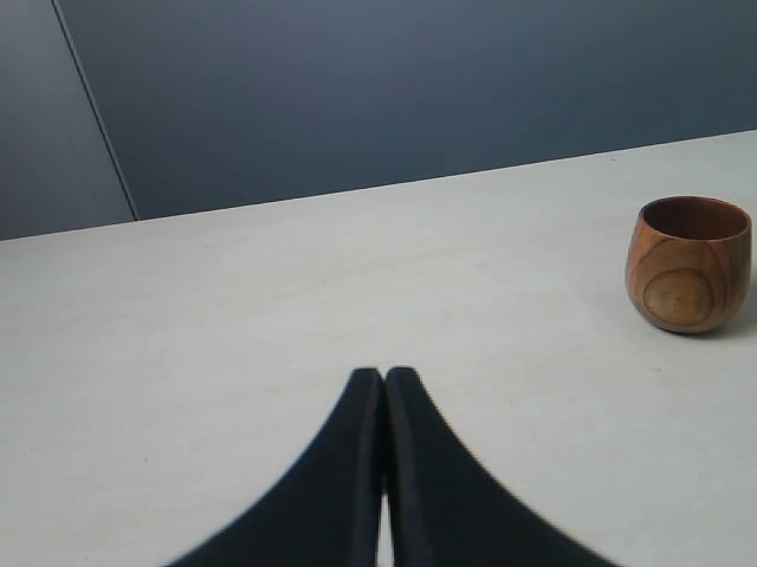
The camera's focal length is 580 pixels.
Question: How far do the fingertips need to slide left or right to match up with the cup at pixel (690,253)? Give it in cm. Return JSON. Positive means left.
Answer: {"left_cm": -19.1}

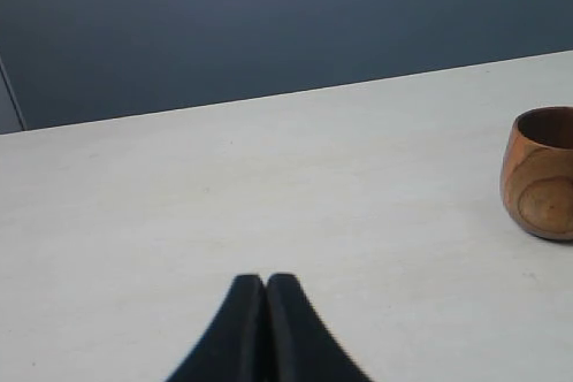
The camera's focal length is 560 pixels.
Question: How far do the fingertips need to slide left or right to match up with the cup at pixel (563,160)? Give it in cm. Return JSON. Count left as positive.
Answer: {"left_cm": -19.1}

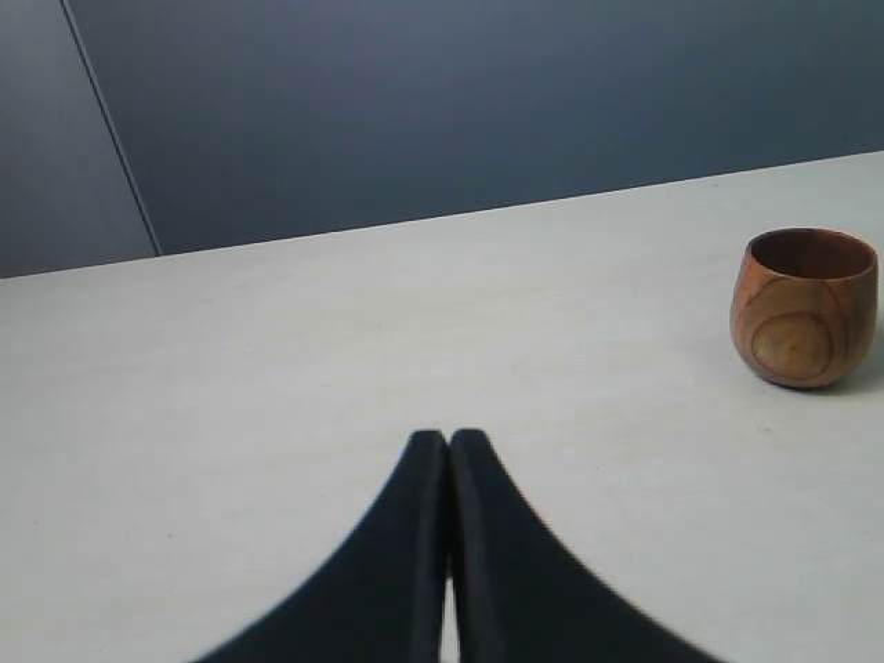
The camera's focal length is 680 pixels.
Question: How far do the fingertips need to slide left or right to match up with the cup at pixel (805,293)? Give it in cm. Return JSON. Count left as positive.
Answer: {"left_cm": -19.1}

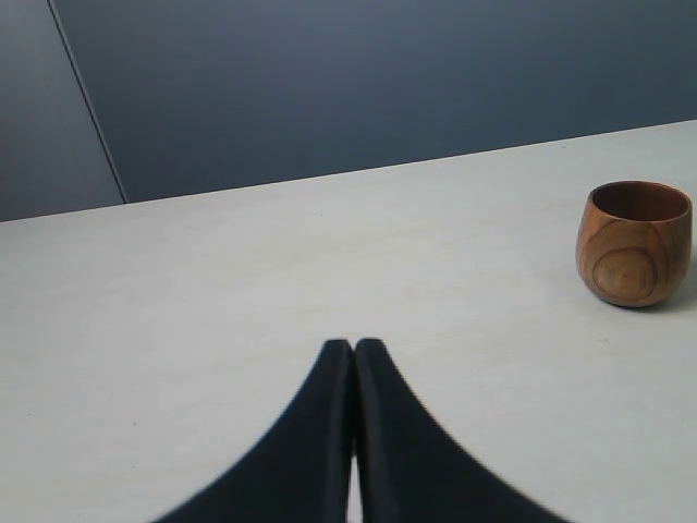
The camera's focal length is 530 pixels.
Question: How far do the fingertips need to slide left or right to match up with the cup at pixel (635,233)? Give it in cm. Return JSON. Positive means left.
Answer: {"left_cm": -19.1}

